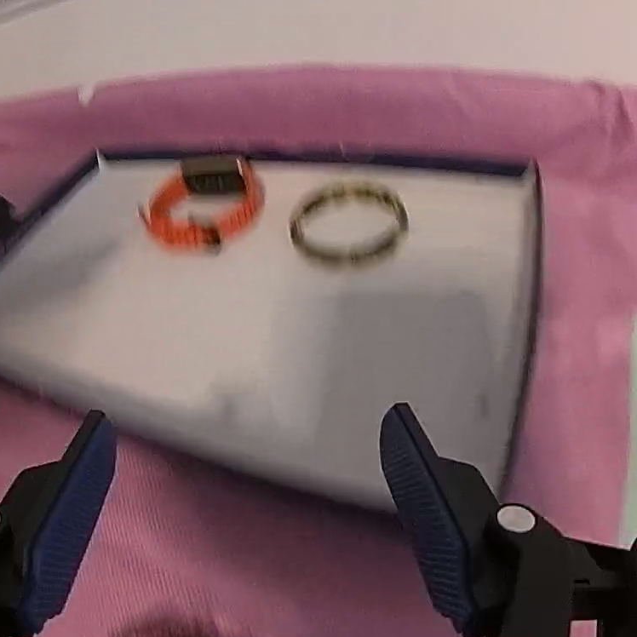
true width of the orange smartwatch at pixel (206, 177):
0.069m.
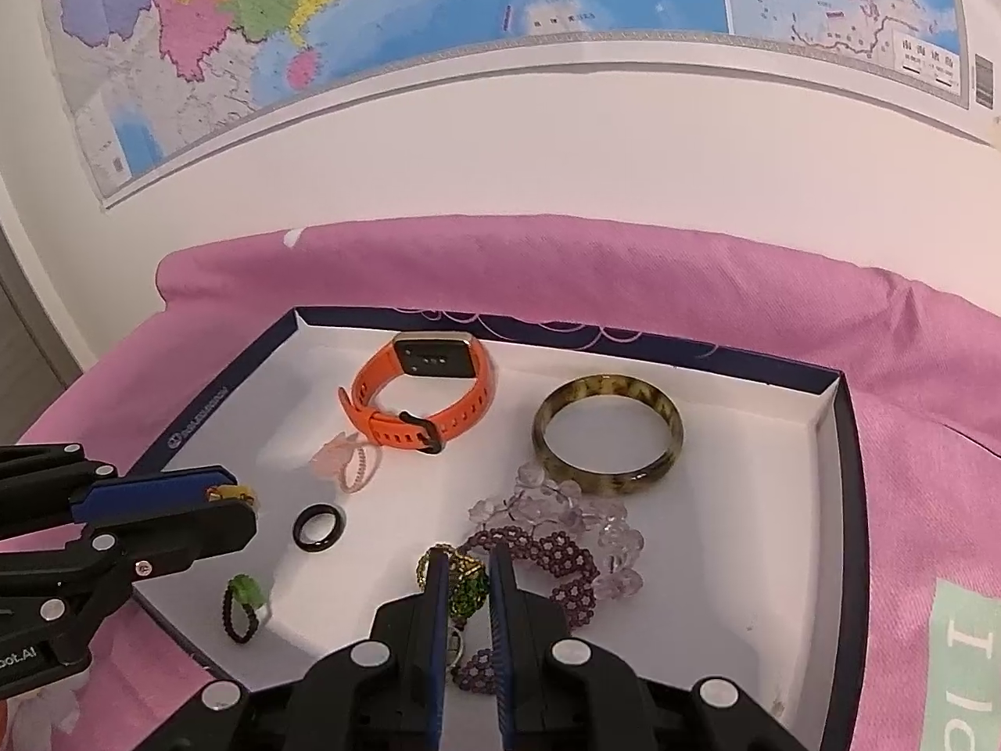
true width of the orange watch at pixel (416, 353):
0.067m.
